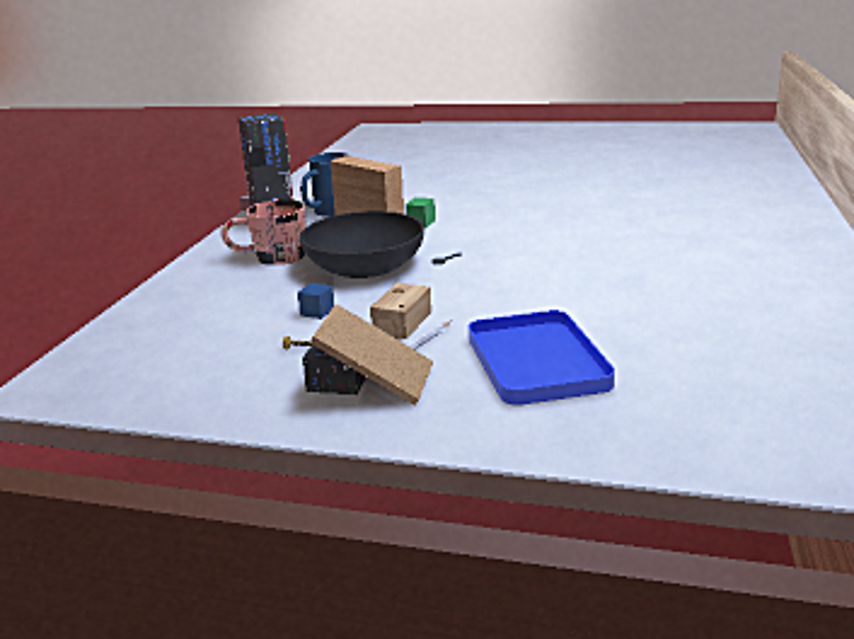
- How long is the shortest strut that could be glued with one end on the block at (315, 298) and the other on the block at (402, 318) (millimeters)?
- 75 millimeters
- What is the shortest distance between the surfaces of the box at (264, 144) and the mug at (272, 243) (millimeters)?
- 85 millimeters
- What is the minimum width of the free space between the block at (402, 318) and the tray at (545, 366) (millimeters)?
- 65 millimeters
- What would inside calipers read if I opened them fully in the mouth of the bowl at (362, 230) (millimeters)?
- 163 millimeters
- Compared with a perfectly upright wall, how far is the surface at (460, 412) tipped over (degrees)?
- 90°
